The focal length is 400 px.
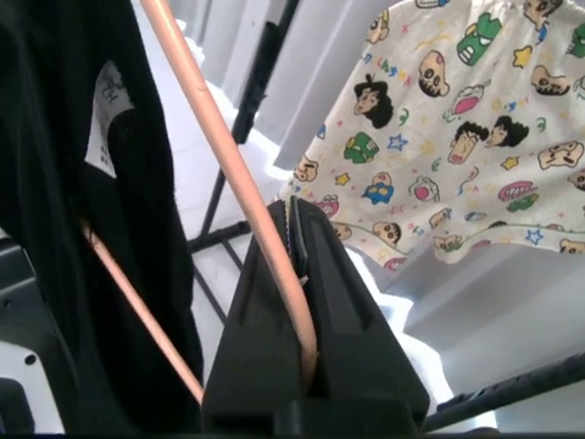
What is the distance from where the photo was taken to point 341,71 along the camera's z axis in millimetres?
1275

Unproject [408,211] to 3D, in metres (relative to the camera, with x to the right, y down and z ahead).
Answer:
(0.179, -0.012, 0.633)

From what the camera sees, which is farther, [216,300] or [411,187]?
[216,300]

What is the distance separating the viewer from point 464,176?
1.908 ft

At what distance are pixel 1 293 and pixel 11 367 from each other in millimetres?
70

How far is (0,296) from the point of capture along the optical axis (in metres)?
0.306

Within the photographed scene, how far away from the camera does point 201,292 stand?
112.1 centimetres

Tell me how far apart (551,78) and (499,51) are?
8.2 centimetres

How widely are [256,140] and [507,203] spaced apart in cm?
108.9

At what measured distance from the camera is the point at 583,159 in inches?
22.33

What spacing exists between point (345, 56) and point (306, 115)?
10.58 inches

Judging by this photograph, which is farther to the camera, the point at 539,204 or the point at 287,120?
the point at 287,120

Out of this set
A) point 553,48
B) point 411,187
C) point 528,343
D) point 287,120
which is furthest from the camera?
point 287,120

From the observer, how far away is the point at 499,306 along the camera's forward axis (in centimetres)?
107.8

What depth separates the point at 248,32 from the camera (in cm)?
148.2

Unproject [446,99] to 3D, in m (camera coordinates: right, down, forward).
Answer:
(0.183, -0.144, 0.489)

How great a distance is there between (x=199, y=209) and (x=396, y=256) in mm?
762

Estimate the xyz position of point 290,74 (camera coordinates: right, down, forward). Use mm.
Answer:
(-11, -528, 1446)

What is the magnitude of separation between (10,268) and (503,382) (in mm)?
664

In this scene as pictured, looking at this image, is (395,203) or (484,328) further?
(484,328)

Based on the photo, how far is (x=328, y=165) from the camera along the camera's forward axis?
0.566 metres

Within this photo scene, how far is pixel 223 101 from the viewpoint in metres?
1.644

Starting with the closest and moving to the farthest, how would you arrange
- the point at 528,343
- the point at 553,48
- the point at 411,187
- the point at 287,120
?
the point at 553,48, the point at 411,187, the point at 528,343, the point at 287,120
